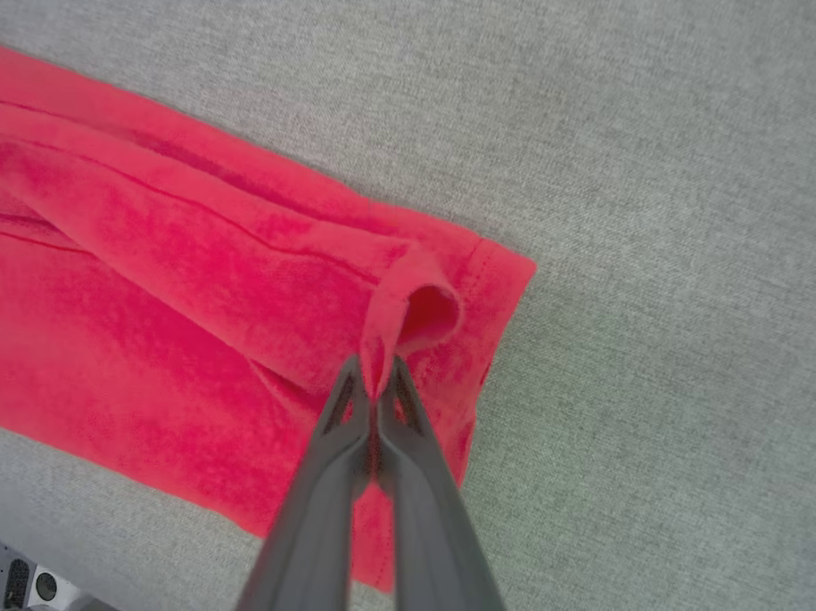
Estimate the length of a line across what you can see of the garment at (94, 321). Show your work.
True size ≈ 12.8 cm
Endpoints: (45, 442), (179, 114)
Size in the image = √((179 - 45)² + (442 - 114)²) = 354 px
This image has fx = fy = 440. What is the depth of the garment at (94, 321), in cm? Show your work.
Depth = focal length × true size / size in the image = 440 × 12.8 / 354 = 15.9 cm
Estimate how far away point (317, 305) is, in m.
0.14
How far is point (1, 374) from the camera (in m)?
0.16
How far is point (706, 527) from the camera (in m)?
0.13
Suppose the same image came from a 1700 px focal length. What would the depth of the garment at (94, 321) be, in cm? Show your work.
Depth = focal length × true size / size in the image = 1700 × 12.8 / 354 = 61.5 cm
